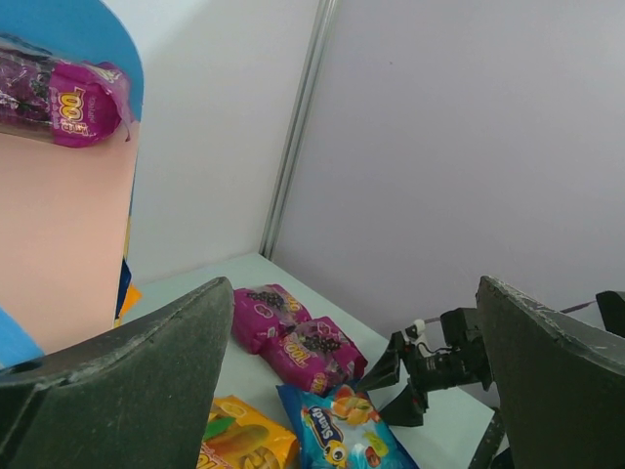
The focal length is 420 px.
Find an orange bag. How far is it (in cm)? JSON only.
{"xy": [254, 444], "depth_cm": 55.3}
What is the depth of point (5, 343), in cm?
8.1
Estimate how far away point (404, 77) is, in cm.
87.5
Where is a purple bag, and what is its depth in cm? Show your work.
Pixel: (20, 93)
Endpoints: (25, 136), (41, 49)
Size in pixels = √((41 - 25)² + (136 - 49)²) = 88 px
Actual size ≈ 7.5 cm
Distance = focal length · actual size / size in pixels = 420 · 7.5 / 88 = 35.8 cm
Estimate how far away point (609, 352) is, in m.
0.080
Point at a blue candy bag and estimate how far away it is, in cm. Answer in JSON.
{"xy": [346, 439], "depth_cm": 62.3}
